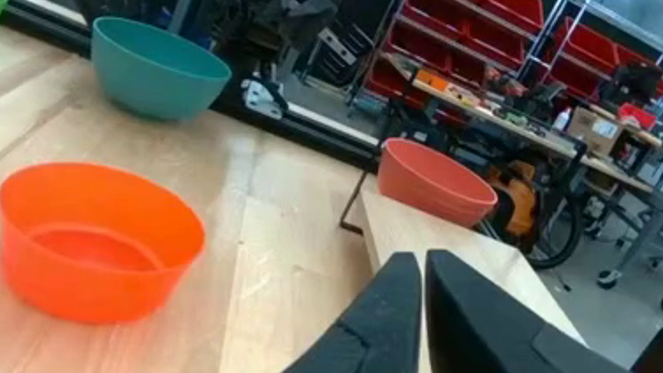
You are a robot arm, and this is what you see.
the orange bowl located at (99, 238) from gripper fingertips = 33.4 cm.
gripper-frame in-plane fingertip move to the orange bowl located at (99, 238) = Left by 19.0 cm, down by 11.8 cm.
